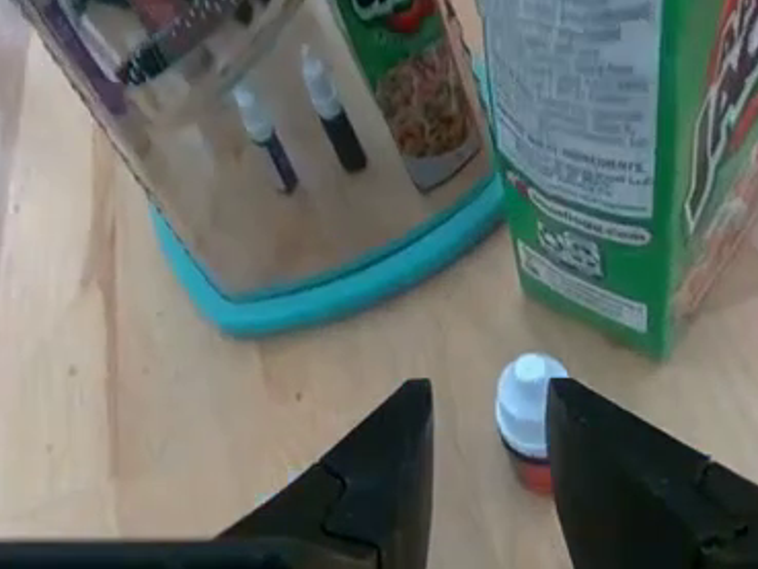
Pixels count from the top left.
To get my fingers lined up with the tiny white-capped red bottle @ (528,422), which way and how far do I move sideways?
1cm to the right.
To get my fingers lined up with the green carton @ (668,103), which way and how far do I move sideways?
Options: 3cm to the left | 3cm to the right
3cm to the right
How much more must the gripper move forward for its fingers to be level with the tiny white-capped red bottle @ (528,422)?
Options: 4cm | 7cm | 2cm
2cm
